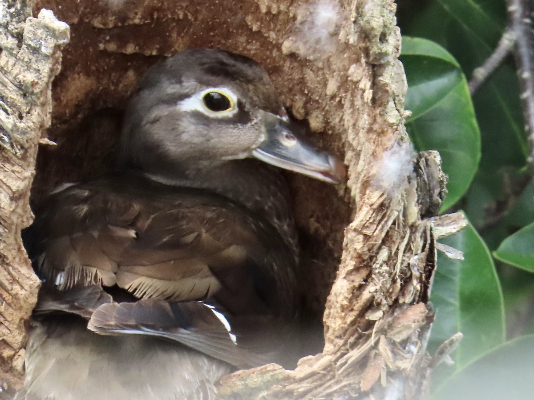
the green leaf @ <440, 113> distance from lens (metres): 0.431
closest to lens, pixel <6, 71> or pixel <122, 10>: pixel <6, 71>
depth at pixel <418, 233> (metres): 0.368
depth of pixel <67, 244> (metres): 0.377
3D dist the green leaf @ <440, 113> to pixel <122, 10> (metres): 0.144
